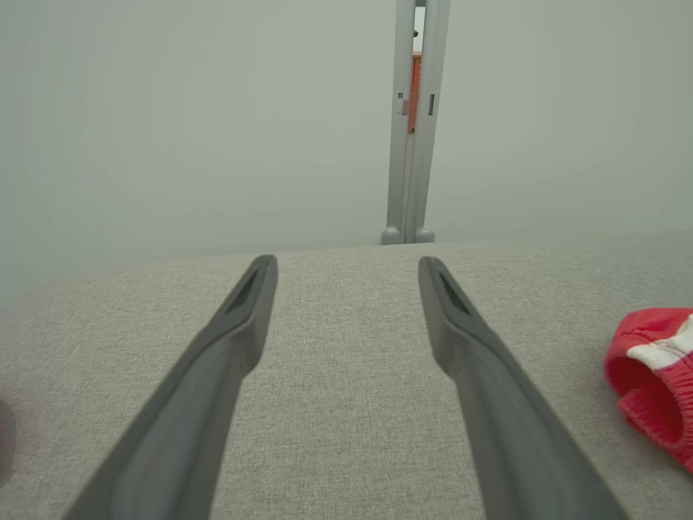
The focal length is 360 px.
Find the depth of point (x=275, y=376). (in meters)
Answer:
0.246
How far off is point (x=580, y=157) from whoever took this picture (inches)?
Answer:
26.9
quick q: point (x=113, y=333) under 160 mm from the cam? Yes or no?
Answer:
No
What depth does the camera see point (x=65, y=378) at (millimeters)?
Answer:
248
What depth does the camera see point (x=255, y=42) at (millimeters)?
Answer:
539
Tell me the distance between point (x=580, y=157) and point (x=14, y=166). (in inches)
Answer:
41.4
